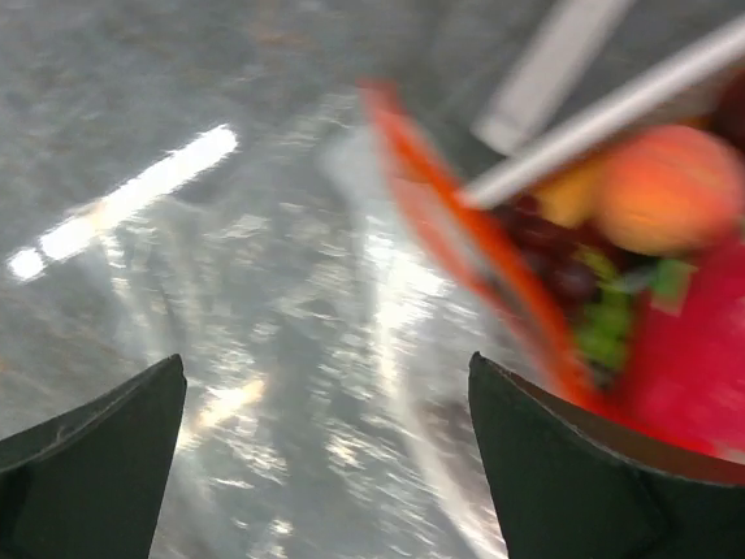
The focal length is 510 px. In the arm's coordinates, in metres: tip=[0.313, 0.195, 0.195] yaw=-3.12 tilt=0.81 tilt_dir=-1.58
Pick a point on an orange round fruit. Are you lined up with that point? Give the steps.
Orange round fruit: pixel (672, 185)
Spot straight below the gripper: (317, 319)
Gap right in the picture ~ 0.166 m
Gap up in the picture ~ 0.070 m
Picture right, in the arm's axes = (cos(yaw), sin(yaw)) = (cos(-3.12), sin(-3.12)) = (-1.000, -0.022)
Picture up, in the arm's axes = (-sin(yaw), cos(yaw)) = (0.022, -1.000)
Move = gap right * picture right + gap up * picture up = 0.166 * (-1.000, -0.022) + 0.070 * (0.022, -1.000) = (-0.164, -0.074) m
Goal = tip + move = (0.313, 0.195) + (-0.164, -0.074) = (0.149, 0.121) m
Distance to move = sqrt((-0.164)**2 + (-0.074)**2) = 0.180 m
Lined up (within 0.02 m)? 0.180 >= 0.02, so no
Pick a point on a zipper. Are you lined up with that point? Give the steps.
Zipper: pixel (464, 243)
Spot straight below the gripper: (317, 319)
Gap right in the picture ~ 0.069 m
Gap up in the picture ~ 0.044 m
Picture right, in the arm's axes = (cos(yaw), sin(yaw)) = (cos(-3.12), sin(-3.12)) = (-1.000, -0.022)
Picture up, in the arm's axes = (-sin(yaw), cos(yaw)) = (0.022, -1.000)
Move = gap right * picture right + gap up * picture up = 0.069 * (-1.000, -0.022) + 0.044 * (0.022, -1.000) = (-0.068, -0.046) m
Goal = tip + move = (0.313, 0.195) + (-0.068, -0.046) = (0.245, 0.149) m
Distance to move = sqrt((-0.068)**2 + (-0.046)**2) = 0.082 m
Lined up (within 0.02 m)? 0.082 >= 0.02, so no
